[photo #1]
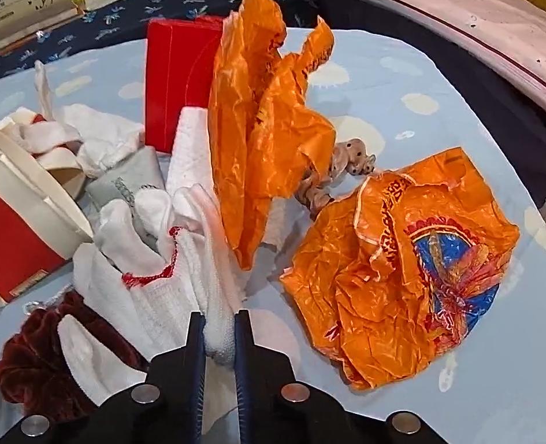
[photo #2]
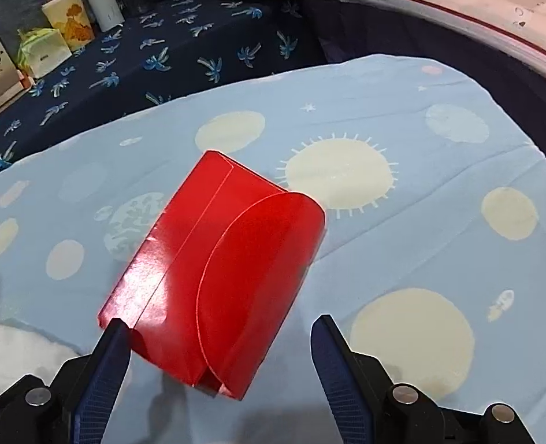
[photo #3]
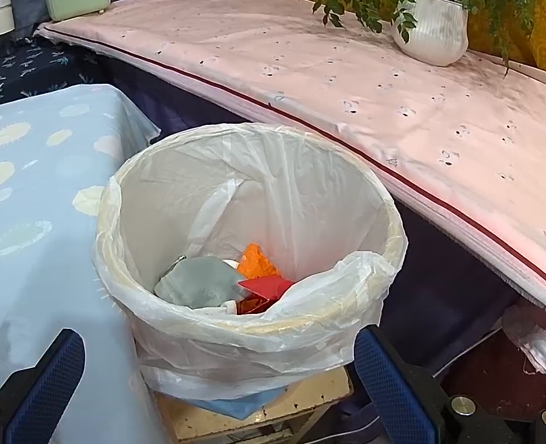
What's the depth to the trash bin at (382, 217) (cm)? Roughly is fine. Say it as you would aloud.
thirty centimetres
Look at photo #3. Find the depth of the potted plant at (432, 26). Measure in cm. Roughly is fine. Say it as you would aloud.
fifty-three centimetres
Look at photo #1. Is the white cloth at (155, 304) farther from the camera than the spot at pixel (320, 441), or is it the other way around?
the white cloth at (155, 304)
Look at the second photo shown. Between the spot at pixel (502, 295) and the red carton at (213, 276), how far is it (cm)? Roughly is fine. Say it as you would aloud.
thirteen centimetres
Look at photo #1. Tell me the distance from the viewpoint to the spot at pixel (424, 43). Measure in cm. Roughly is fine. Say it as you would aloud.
fifty-four centimetres
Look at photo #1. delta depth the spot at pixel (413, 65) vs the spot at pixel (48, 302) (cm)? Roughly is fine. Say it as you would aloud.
eighteen centimetres
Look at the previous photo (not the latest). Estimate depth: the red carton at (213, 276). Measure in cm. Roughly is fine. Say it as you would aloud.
thirteen centimetres
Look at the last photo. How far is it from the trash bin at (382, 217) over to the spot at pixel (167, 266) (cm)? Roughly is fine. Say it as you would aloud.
twenty-four centimetres
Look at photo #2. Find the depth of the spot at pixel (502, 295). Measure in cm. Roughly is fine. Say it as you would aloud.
fourteen centimetres
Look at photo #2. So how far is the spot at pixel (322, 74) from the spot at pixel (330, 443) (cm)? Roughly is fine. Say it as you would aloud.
twenty-six centimetres
